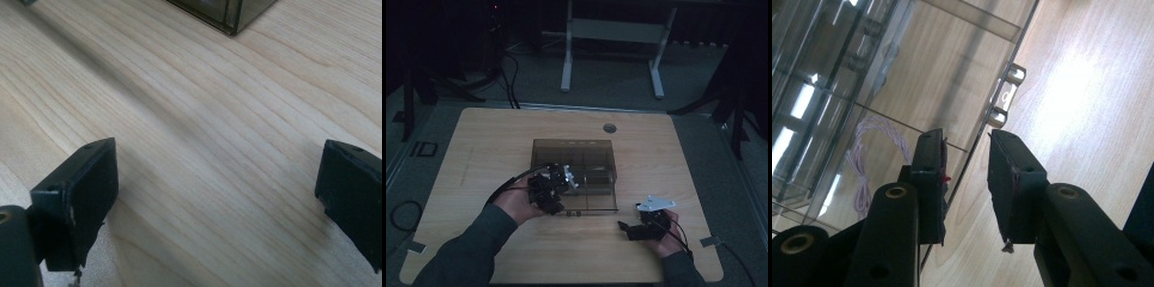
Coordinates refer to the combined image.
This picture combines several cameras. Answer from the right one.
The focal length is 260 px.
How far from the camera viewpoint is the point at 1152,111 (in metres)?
0.222

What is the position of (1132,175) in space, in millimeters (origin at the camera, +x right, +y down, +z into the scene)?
(137, 26, 221)

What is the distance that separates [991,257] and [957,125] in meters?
0.113

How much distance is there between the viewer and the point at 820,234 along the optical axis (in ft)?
0.187

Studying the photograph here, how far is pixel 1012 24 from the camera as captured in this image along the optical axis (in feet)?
0.723

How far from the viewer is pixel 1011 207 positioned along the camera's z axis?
0.265 feet

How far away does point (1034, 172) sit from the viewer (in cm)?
7.7

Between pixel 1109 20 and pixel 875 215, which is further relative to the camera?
pixel 1109 20

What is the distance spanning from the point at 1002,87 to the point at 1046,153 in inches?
4.00

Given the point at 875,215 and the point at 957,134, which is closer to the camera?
the point at 875,215

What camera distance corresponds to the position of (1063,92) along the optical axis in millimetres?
221

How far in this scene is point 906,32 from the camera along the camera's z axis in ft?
0.712

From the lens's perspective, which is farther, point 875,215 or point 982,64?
point 982,64

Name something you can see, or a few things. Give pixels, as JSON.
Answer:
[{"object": "lid", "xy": [976, 135]}]

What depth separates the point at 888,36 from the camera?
20.7 cm

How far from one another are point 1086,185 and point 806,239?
214 mm

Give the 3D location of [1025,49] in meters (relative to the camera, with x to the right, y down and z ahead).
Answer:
(0.052, -0.078, 0.220)
